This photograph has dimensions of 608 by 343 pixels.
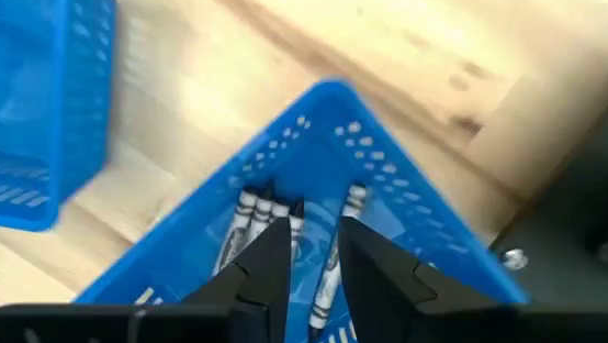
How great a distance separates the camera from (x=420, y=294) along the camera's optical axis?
0.06 meters

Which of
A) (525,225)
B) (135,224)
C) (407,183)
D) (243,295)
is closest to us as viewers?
(243,295)

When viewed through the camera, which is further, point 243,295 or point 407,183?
point 407,183

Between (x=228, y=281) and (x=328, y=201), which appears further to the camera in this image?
(x=328, y=201)

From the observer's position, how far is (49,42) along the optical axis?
0.17m

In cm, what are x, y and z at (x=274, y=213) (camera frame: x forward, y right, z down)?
(17.7, -1.5, 2.1)

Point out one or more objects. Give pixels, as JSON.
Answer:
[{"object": "small blue tray", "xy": [451, 249]}]

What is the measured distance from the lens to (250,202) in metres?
0.17

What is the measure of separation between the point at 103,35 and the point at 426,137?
157mm

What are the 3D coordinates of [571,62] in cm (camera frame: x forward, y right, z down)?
(17.0, 12.4, -5.1)

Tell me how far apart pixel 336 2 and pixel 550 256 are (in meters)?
0.15

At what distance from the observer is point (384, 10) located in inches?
6.59

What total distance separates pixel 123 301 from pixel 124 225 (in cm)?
4.0

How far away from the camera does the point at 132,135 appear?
0.587ft

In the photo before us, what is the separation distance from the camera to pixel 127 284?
15.1 cm

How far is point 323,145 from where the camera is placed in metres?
0.18

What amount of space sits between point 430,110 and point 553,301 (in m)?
0.10

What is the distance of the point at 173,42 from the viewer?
17.1 centimetres
